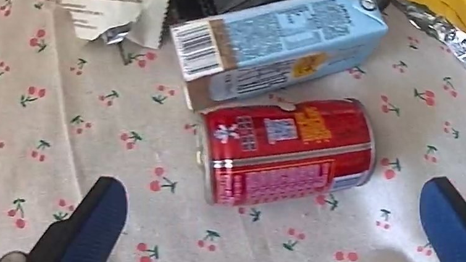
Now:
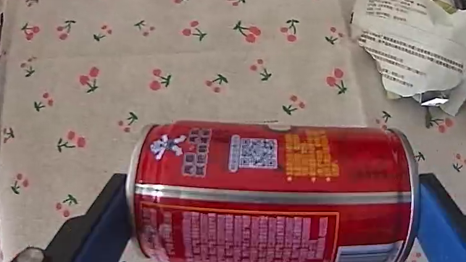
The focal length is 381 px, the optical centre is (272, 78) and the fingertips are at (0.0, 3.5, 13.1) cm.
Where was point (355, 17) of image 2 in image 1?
out of view
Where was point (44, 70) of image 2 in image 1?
out of view
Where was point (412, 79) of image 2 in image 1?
[94, 21]
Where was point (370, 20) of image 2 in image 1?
out of view
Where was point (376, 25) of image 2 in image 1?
out of view
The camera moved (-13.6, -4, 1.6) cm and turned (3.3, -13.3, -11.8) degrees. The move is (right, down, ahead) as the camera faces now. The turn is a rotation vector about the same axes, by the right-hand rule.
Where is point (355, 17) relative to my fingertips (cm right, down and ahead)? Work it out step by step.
In image 1: out of view, so can't triangulate
Depth: about 25.1 cm
Right of the camera: about 5.7 cm
Down from the camera: about -4.1 cm
From the fingertips = (right, down, depth) - fingertips = (5.7, -4.1, 25.1) - (0.0, 3.5, 13.1) = (5.7, -7.6, 12.0) cm
Between the fingers? no
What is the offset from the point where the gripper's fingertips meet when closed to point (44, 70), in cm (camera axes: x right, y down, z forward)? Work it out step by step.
In image 1: out of view, so can't triangulate
Depth: about 21.2 cm
Right of the camera: about -14.5 cm
Down from the camera: about -0.5 cm
From the fingertips = (right, down, depth) - fingertips = (-14.5, -0.5, 21.2) - (0.0, 3.5, 13.1) = (-14.5, -4.0, 8.1) cm
Between the fingers? no
